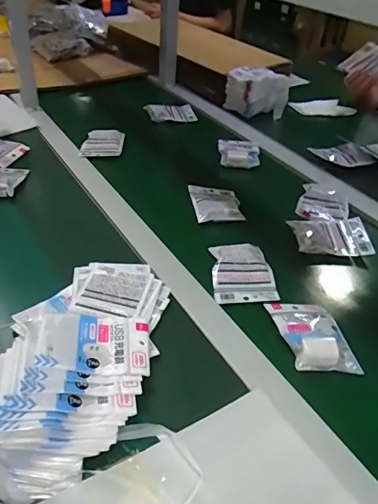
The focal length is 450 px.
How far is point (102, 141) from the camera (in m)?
1.072
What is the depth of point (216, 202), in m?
0.887
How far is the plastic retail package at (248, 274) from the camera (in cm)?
73.4
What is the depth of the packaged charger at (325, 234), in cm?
82.2
